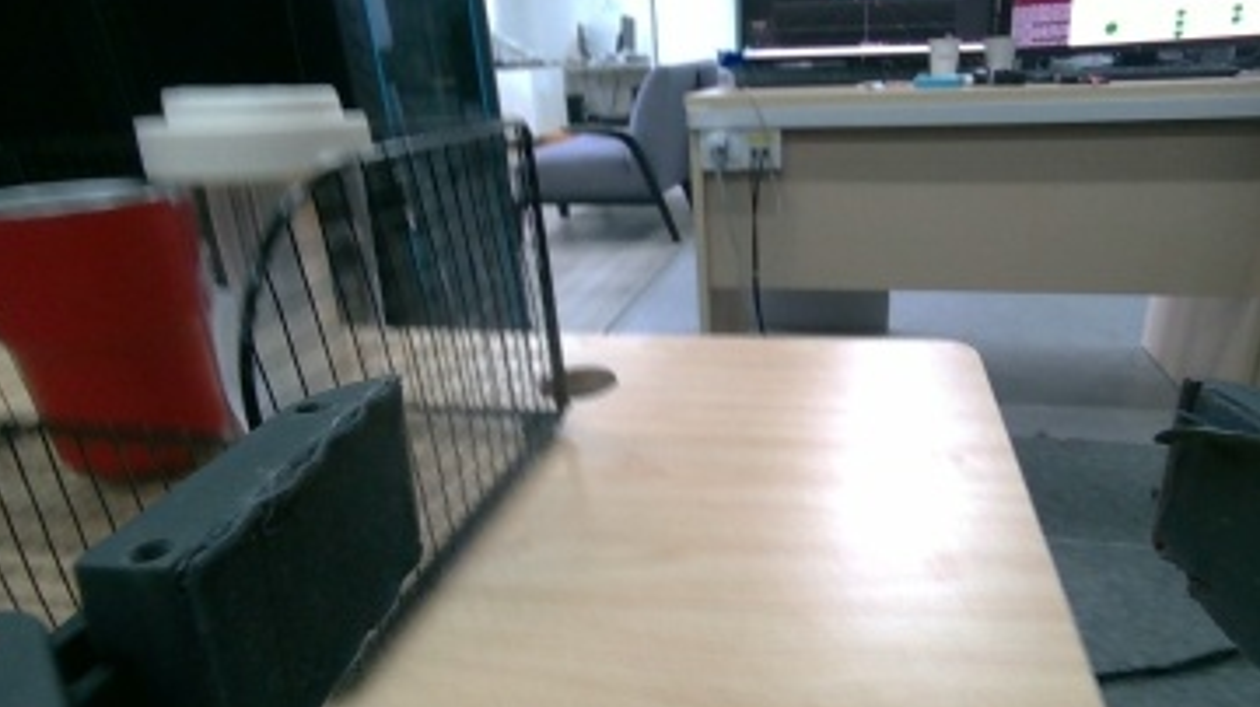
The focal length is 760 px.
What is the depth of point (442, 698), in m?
0.252
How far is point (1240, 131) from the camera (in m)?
1.422
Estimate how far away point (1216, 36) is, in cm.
160.6
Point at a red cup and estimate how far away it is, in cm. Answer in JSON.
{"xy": [96, 295], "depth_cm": 33.4}
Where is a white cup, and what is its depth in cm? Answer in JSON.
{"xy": [995, 47], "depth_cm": 177.3}
